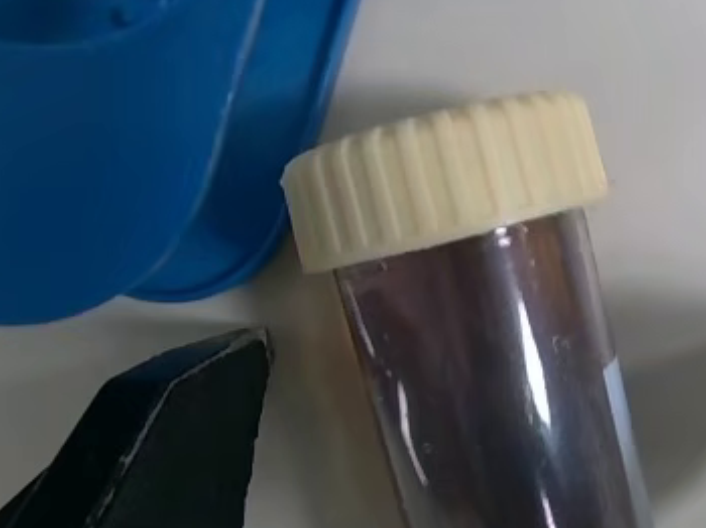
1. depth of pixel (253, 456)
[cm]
9.8 cm
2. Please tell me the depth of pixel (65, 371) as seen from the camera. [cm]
10.8 cm
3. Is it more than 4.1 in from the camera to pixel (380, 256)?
no
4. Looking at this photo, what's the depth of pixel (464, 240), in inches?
3.2 in
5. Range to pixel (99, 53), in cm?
7.4 cm
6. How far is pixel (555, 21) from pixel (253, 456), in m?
0.069 m
